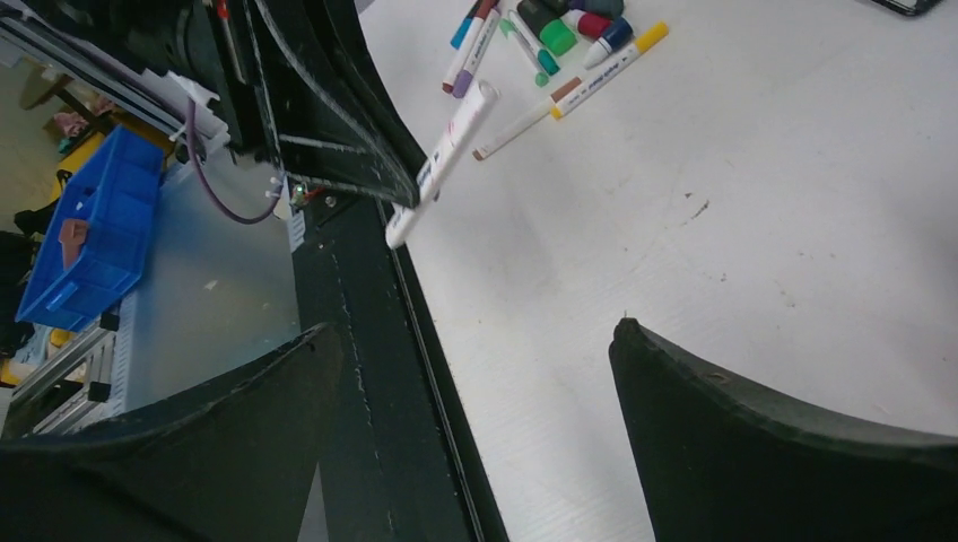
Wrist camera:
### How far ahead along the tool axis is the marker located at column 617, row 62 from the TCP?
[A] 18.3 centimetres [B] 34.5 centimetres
B

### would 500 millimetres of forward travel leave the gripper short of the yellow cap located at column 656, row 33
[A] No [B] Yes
A

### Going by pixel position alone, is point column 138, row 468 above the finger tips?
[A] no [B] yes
A

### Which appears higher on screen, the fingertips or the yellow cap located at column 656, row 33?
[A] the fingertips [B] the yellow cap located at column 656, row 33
B

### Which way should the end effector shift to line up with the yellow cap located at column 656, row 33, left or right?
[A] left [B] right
B

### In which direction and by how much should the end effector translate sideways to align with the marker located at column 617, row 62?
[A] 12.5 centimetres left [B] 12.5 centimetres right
B

